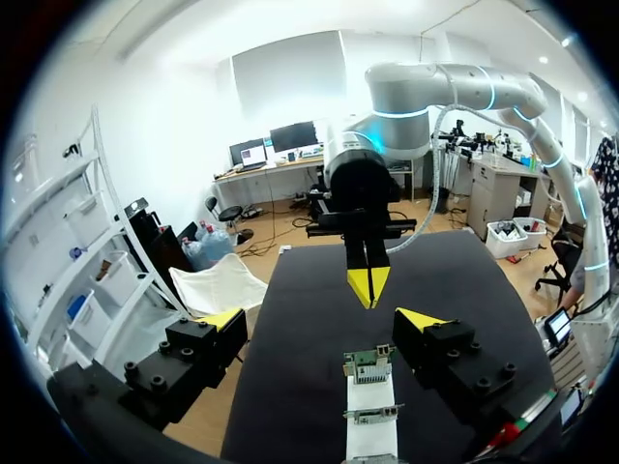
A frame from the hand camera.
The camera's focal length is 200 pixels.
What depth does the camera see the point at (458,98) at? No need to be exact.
Around 20 centimeters.
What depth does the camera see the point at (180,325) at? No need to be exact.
Around 7 centimeters.
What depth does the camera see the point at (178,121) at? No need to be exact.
Around 176 centimeters.
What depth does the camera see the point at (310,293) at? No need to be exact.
Around 51 centimeters.
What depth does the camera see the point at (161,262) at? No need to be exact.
Around 121 centimeters.
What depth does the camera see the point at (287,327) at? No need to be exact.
Around 43 centimeters.
